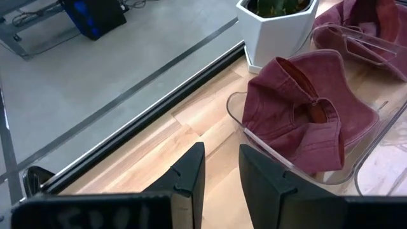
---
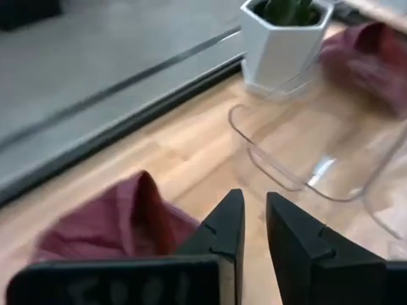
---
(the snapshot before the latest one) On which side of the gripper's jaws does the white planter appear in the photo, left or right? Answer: right
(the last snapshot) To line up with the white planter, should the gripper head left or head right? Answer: right
